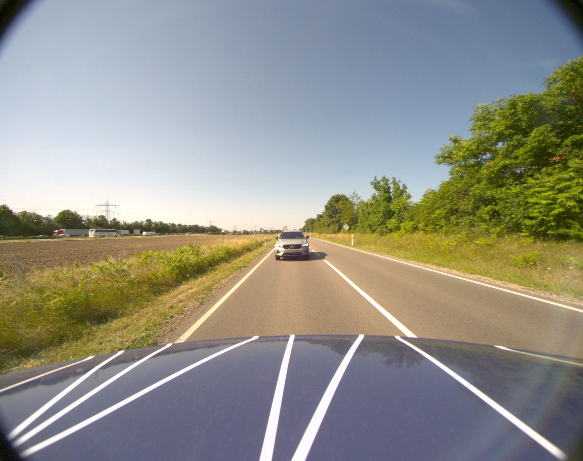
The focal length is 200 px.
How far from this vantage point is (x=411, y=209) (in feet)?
55.4

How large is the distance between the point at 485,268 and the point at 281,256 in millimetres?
8284

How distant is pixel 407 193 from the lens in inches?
736

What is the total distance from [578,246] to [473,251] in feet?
9.20

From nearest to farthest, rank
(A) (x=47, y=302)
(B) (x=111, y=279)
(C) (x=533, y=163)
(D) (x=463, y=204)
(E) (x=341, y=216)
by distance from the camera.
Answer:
(A) (x=47, y=302) < (B) (x=111, y=279) < (C) (x=533, y=163) < (D) (x=463, y=204) < (E) (x=341, y=216)

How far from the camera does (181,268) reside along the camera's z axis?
25.7 feet

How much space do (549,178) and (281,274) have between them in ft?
34.1

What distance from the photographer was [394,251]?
46.7 feet

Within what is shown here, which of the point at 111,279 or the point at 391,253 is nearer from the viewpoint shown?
the point at 111,279

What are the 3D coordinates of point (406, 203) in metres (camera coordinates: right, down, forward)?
(9.96, -2.55, 17.95)

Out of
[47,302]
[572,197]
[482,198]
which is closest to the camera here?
[47,302]

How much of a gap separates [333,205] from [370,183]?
2048 cm

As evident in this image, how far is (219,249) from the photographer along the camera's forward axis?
1265 centimetres

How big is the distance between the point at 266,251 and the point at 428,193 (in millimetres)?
12977

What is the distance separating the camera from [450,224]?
546 inches

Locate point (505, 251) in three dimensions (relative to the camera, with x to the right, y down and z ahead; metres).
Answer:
(8.92, 0.78, 8.57)

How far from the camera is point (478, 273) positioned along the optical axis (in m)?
7.17

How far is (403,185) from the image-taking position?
67.9ft

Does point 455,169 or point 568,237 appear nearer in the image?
point 568,237

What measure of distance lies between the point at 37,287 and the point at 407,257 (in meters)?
13.8

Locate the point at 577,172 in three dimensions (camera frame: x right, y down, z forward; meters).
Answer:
(9.77, -2.07, 7.01)

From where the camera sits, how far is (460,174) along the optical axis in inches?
522
